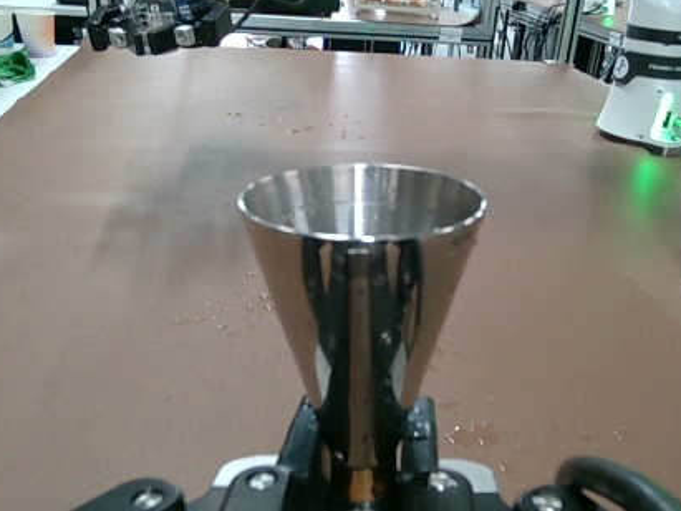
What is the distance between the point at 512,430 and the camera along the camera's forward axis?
16.62 inches

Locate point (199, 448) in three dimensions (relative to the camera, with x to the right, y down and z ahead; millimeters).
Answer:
(-83, 115, 404)

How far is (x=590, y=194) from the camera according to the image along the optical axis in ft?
2.651

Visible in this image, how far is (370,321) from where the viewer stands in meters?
0.114

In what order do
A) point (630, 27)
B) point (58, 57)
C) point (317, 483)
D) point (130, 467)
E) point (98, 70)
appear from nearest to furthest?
point (317, 483), point (130, 467), point (630, 27), point (98, 70), point (58, 57)

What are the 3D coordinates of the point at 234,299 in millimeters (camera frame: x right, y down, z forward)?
(-87, 36, 553)

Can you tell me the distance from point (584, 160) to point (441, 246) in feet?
2.978

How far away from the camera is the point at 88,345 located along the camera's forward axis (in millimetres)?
489

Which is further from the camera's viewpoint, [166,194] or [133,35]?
[166,194]

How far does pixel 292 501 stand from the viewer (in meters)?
0.122

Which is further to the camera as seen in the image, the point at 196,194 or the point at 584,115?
the point at 584,115

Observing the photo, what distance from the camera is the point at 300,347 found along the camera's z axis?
125mm

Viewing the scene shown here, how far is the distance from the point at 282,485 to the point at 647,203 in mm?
785

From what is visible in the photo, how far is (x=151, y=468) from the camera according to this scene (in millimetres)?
389

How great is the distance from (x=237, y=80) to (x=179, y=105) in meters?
0.211

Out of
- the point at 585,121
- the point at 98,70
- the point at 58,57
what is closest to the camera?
the point at 585,121

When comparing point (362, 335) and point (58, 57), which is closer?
point (362, 335)

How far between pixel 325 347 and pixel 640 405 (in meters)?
0.403

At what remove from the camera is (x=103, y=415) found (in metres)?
0.426

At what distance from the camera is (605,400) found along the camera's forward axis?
45.1cm

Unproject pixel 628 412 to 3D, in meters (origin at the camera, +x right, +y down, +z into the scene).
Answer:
(0.203, 0.111, 0.441)

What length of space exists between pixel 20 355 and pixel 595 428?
40.0 centimetres

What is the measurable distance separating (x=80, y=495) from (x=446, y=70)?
4.214 ft
